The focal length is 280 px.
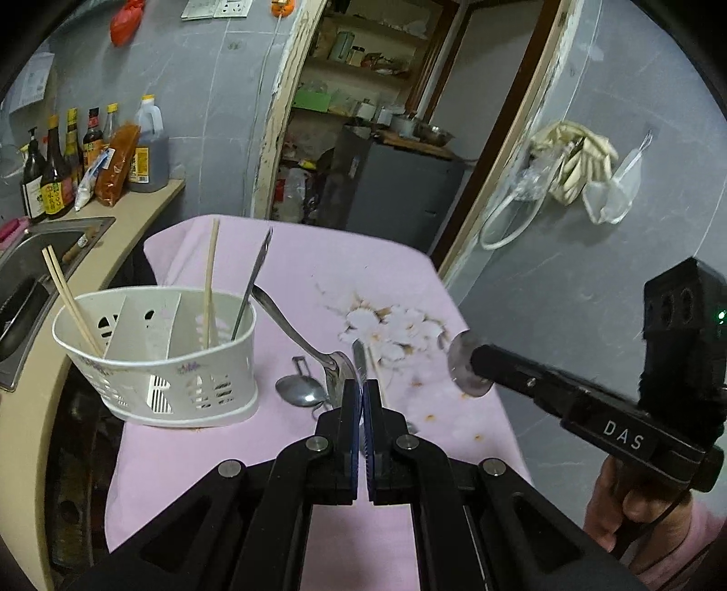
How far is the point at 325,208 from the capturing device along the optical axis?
1.540 metres

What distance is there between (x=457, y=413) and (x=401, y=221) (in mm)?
1085

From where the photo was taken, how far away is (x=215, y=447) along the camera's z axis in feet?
0.753

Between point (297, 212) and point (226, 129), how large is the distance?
1.115 m

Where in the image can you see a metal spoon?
(291, 325)

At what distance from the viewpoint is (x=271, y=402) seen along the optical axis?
285 millimetres

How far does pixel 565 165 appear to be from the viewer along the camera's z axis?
1.792 feet

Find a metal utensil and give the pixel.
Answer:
(251, 279)

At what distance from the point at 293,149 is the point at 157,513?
6.692ft

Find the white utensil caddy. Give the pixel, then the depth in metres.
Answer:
[155, 364], 0.150 metres

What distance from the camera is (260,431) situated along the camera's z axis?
0.850 feet

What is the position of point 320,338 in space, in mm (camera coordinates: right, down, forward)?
(-51, 28, 370)

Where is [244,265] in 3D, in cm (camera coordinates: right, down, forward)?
(-17.6, -8.0, 40.2)

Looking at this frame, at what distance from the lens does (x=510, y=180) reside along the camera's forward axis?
755 mm

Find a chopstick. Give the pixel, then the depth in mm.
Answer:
[371, 360], 365 mm

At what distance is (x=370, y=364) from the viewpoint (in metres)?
0.360

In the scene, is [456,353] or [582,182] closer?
[456,353]

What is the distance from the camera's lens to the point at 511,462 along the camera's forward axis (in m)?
0.301

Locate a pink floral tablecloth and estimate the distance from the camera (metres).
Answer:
(318, 273), 0.459 metres

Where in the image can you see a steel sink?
(30, 253)

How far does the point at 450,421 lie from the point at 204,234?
1.496 ft

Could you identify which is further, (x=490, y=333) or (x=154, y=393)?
(x=490, y=333)

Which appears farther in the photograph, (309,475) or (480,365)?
(480,365)
